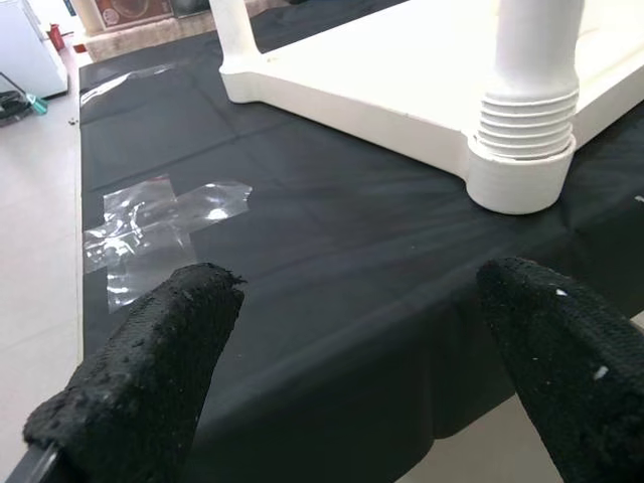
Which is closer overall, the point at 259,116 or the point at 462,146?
the point at 462,146

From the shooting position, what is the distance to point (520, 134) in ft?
0.743

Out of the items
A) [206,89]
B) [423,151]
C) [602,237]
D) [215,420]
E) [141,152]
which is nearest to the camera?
[215,420]

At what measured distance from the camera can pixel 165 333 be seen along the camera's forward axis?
0.068 m

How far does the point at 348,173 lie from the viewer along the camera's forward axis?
12.80 inches

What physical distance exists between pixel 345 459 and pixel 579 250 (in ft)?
0.582

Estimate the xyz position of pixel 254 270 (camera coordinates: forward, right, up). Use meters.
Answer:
(0.257, -0.044, -0.017)

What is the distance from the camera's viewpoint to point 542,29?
195mm

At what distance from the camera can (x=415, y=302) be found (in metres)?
0.219

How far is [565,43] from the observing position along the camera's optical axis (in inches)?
7.81

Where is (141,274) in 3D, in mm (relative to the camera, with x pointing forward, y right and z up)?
(275, -123, -21)

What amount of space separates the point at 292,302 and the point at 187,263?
0.291 feet

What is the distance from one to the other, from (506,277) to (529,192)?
17.6 cm

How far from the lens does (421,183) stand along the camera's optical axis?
300mm

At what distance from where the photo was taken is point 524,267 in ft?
0.281

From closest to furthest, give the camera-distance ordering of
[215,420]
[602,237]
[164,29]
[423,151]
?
[215,420] → [602,237] → [423,151] → [164,29]

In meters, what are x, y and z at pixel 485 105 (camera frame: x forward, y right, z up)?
(0.233, 0.091, 0.078)

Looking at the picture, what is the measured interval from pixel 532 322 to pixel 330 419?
15.0 centimetres

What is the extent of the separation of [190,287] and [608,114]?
341 millimetres

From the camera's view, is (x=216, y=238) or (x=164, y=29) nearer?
(x=216, y=238)

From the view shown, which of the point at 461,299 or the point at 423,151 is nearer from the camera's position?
the point at 461,299

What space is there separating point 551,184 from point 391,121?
0.128 meters

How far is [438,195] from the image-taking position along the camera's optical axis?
285 mm
